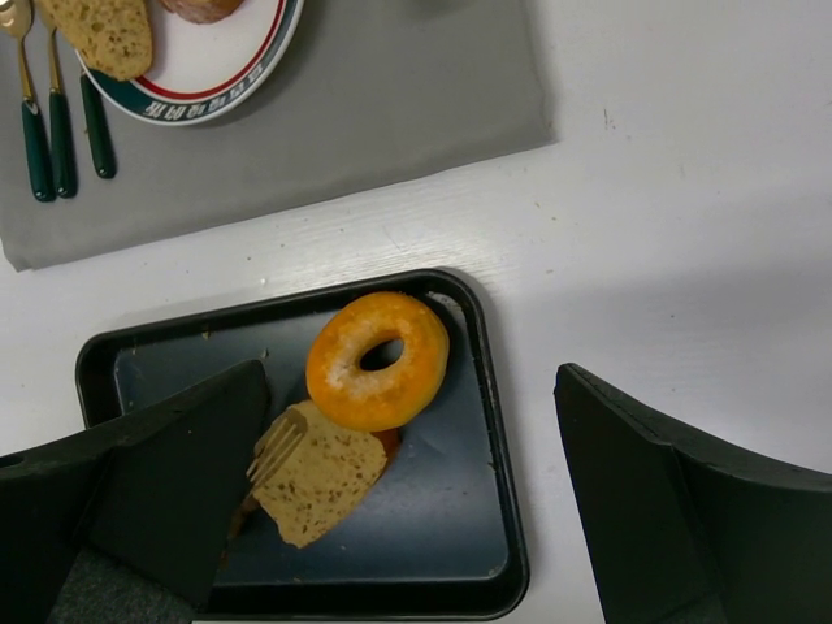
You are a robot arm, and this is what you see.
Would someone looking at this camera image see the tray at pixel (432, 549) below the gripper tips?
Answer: yes
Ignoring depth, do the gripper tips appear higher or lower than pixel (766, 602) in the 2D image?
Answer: higher
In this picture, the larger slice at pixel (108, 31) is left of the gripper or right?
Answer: left
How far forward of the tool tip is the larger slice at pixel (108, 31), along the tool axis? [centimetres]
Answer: 29.5 centimetres
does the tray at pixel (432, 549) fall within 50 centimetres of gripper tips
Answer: yes
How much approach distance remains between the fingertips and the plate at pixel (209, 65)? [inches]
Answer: 11.3 inches
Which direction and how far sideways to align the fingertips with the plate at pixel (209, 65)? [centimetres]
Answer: 15.4 centimetres to the left
